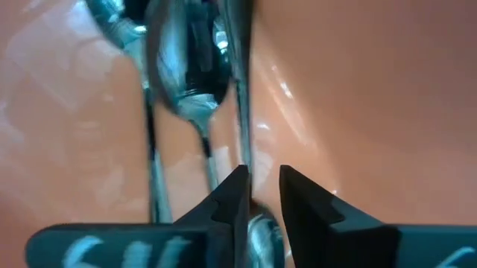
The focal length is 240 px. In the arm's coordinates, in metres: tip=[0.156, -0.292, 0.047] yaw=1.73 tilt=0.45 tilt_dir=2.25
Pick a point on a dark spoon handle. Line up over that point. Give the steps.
Dark spoon handle: at (240, 112)
Spot straight below the gripper: (231, 155)
Error right in the picture ≈ 0.005 m
Error up in the picture ≈ 0.027 m
Picture right, in the arm's axes = (cos(yaw), sin(yaw)) = (cos(1.73), sin(1.73)) = (-0.159, 0.987)
Picture up, in the arm's axes = (-sin(yaw), cos(yaw)) = (-0.987, -0.159)
Move = error right × picture right + error up × picture up = 0.005 × (-0.159, 0.987) + 0.027 × (-0.987, -0.159) = (-0.027, 0.001) m
New position = tip + move = (0.156, -0.292) + (-0.027, 0.001) = (0.129, -0.291) m
Distance to move = √((-0.027)² + 0.001²) = 0.027 m
Lined up before moving (within 0.02 m)? 0.027 ≥ 0.02, so no
